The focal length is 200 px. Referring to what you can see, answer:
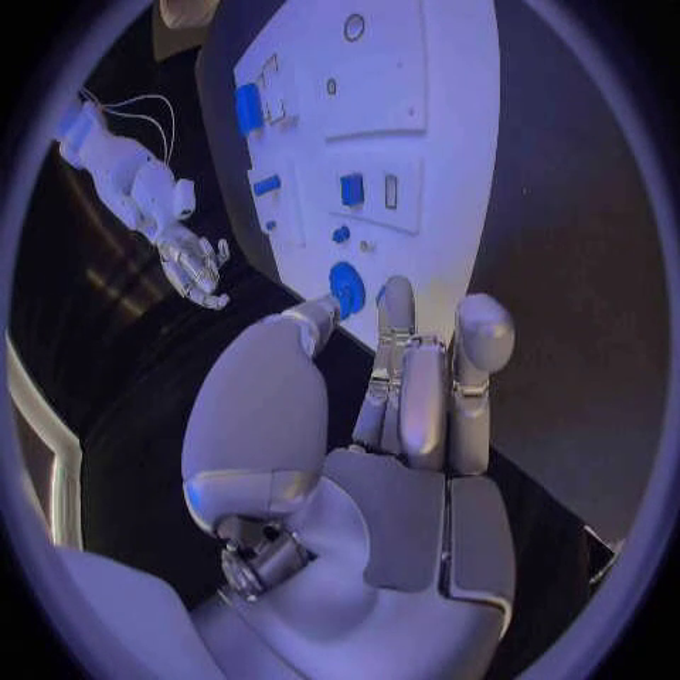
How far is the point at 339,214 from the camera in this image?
0.652 ft

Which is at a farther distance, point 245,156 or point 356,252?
point 245,156

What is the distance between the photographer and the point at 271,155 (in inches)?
8.75

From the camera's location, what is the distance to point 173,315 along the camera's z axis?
2.763 ft

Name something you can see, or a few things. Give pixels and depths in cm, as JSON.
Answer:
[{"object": "knob", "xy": [344, 291], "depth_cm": 23.8}]

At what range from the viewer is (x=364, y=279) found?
22.4 centimetres

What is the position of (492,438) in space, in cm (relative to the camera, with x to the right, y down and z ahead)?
(19.1, 10.3, 18.2)

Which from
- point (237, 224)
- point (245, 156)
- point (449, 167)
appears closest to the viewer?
point (449, 167)

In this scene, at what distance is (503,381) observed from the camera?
0.481 feet

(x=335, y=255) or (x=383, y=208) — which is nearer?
(x=383, y=208)

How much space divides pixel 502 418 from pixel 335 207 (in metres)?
0.272

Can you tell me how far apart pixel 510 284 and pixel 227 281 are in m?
1.200

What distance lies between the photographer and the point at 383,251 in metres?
0.185

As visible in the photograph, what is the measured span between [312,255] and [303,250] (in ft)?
0.073

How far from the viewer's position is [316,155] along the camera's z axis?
17.3 cm

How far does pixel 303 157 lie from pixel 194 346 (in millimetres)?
895

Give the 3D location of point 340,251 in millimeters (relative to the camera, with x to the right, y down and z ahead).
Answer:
(-2, -87, 230)

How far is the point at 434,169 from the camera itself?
0.362 feet
